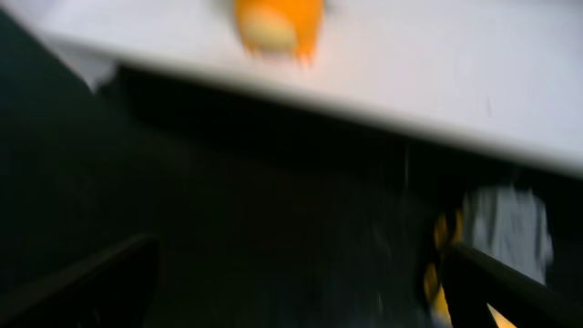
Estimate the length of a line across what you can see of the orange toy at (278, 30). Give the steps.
Physical span ~ 5.8 cm
Opposite edges: (239, 30), (317, 30)
Apparent span = 317 - 239 = 78 px
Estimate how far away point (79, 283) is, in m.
0.07
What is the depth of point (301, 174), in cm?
30.0
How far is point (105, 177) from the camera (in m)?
0.32
